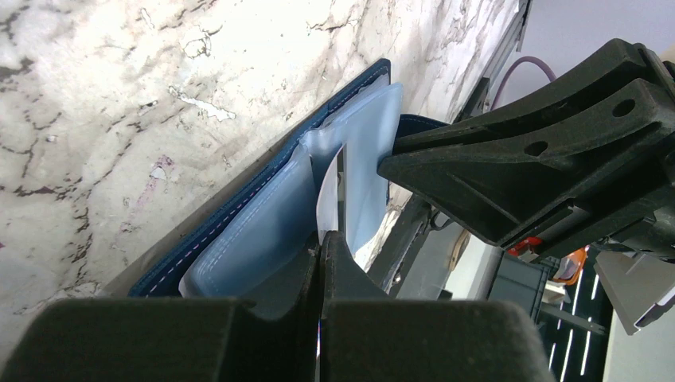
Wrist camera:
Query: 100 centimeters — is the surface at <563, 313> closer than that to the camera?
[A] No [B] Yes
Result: A
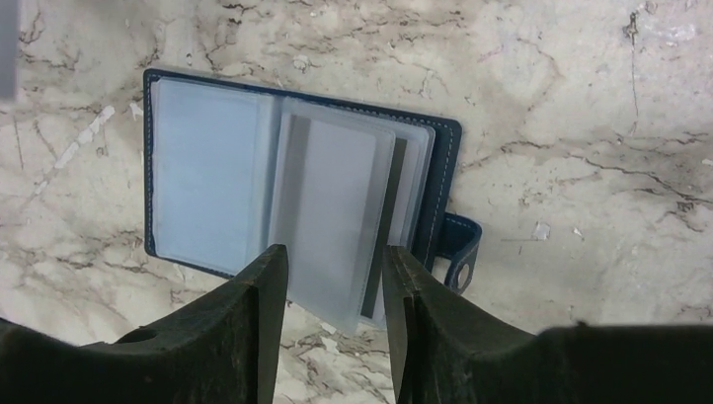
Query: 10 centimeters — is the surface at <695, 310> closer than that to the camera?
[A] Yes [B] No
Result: B
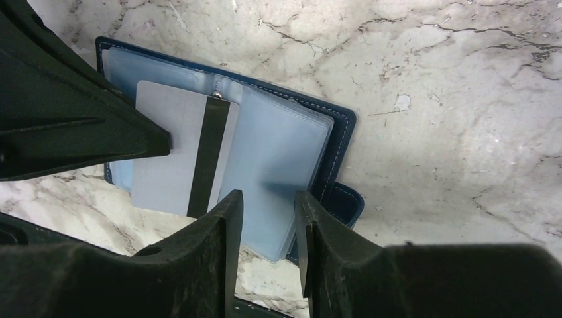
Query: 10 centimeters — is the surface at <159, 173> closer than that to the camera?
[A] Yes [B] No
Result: B
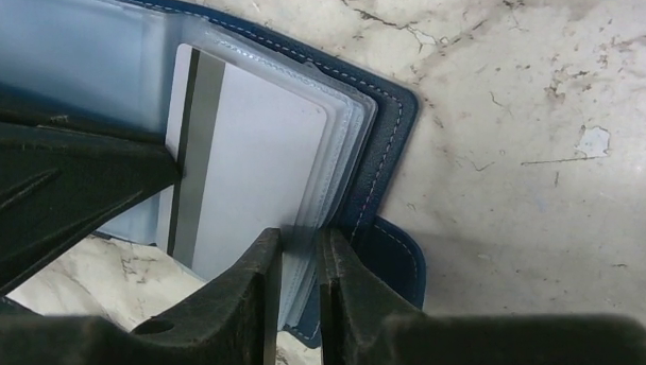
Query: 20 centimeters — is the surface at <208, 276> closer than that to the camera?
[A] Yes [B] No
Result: A
